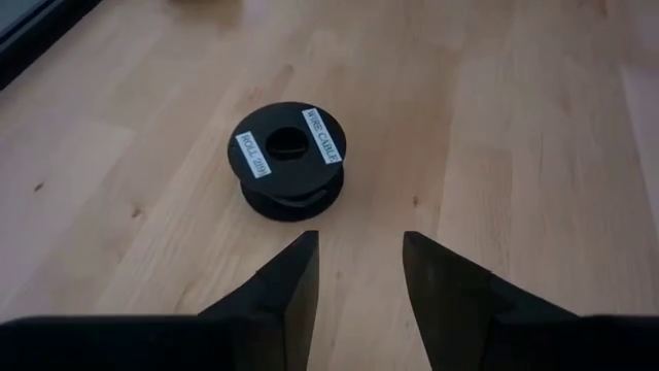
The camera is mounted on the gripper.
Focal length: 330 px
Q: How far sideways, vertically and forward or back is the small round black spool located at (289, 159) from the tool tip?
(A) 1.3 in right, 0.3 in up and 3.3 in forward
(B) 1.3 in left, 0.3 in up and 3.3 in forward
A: B
